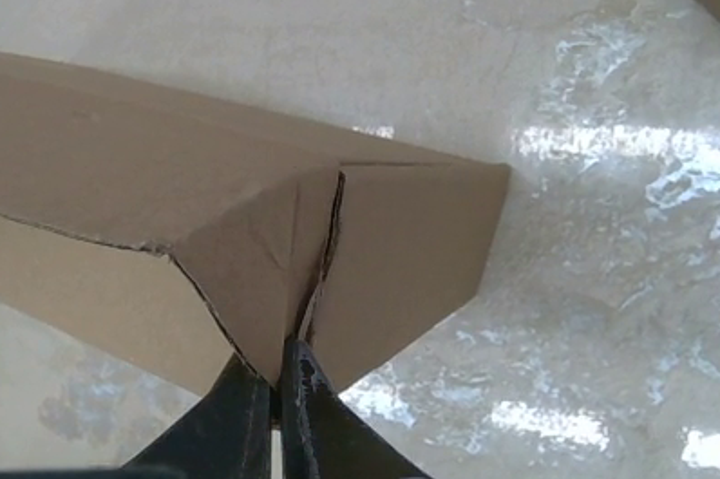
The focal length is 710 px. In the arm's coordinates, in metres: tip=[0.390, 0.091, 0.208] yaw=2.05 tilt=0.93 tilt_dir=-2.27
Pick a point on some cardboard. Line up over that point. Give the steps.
Cardboard: at (174, 226)
Where the gripper would land: (358, 324)
Error right in the image ≈ -0.005 m
Error up in the image ≈ 0.026 m
Image right, in the arm's axes = (cos(yaw), sin(yaw)) = (cos(2.05), sin(2.05)) = (-0.461, 0.887)
Image up, in the arm's axes = (-sin(yaw), cos(yaw)) = (-0.887, -0.461)
Move = error right * image right + error up * image up = -0.005 * (-0.461, 0.887) + 0.026 * (-0.887, -0.461) = (-0.021, -0.016) m
Target = tip + move = (0.390, 0.091) + (-0.021, -0.016) = (0.369, 0.075) m
Length of the move = sqrt((-0.021)^2 + (-0.016)^2) = 0.026 m
Lined up to begin with (within 0.02 m)? 0.026 >= 0.02, so no
